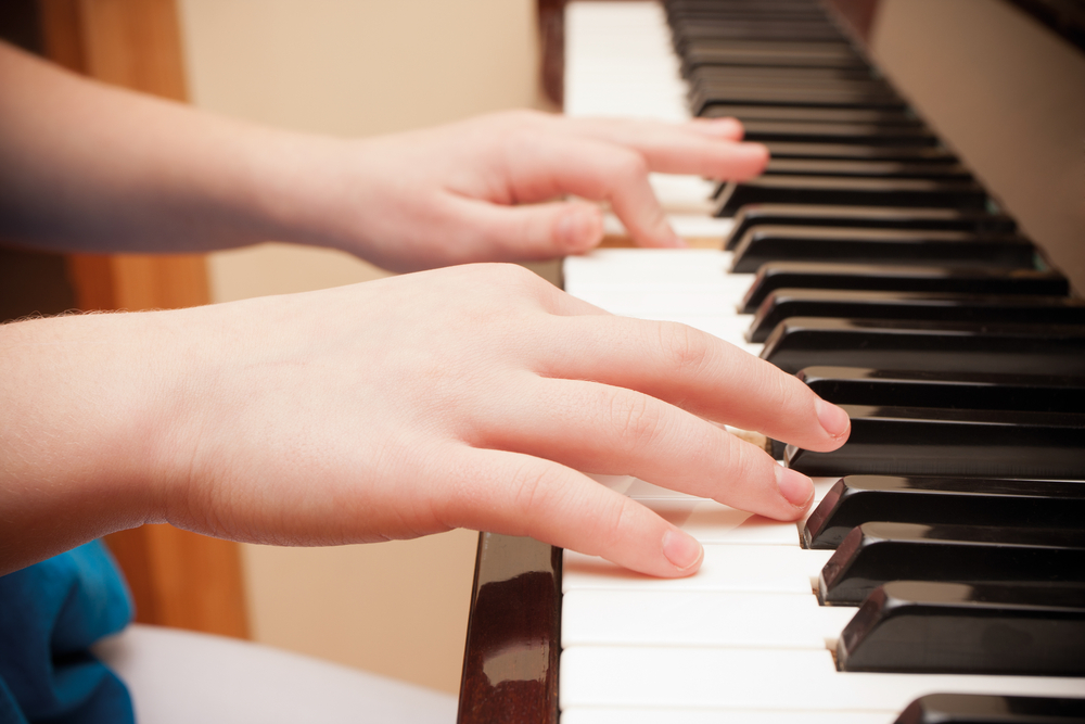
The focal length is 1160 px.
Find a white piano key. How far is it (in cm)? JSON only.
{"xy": [700, 619], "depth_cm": 22.0}
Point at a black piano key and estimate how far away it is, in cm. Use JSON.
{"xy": [898, 281], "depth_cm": 31.1}
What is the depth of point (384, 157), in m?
0.368
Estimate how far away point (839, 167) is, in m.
0.375
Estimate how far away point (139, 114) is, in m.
0.391
